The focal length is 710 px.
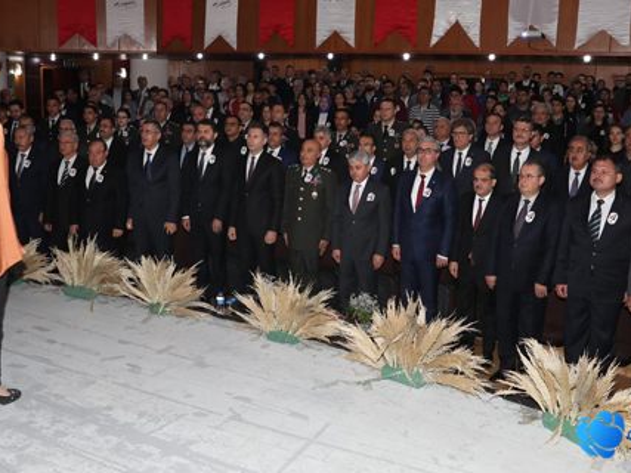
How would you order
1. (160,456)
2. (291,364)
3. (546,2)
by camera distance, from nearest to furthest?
(160,456) → (291,364) → (546,2)

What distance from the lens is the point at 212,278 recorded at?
5987 millimetres

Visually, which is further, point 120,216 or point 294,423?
point 120,216

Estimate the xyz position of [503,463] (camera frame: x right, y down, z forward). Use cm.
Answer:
(64, 78, 241)

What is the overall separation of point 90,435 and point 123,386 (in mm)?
401

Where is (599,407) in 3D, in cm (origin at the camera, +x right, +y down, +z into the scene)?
(107, 64, 264)

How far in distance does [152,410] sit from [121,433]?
0.64ft

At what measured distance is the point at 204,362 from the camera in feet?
10.6

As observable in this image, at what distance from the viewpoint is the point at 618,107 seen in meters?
10.3

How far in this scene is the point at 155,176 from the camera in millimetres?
5790

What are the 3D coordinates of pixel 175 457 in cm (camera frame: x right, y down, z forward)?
(-47, 74, 241)

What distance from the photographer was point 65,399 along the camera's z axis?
9.26 ft

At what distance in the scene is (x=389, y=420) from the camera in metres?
2.69

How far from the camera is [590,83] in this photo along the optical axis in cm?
1114

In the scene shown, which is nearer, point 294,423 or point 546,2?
point 294,423

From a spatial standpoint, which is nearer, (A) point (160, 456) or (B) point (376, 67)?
(A) point (160, 456)

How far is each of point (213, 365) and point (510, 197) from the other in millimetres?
2196

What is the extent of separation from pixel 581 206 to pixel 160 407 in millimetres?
2674

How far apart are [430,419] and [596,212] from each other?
6.50 feet

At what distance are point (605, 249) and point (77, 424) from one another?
2933 mm

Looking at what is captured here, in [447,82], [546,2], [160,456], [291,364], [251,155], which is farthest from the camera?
[447,82]

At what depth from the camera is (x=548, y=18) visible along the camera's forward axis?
10541 mm

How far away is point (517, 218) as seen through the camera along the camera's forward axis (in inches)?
170
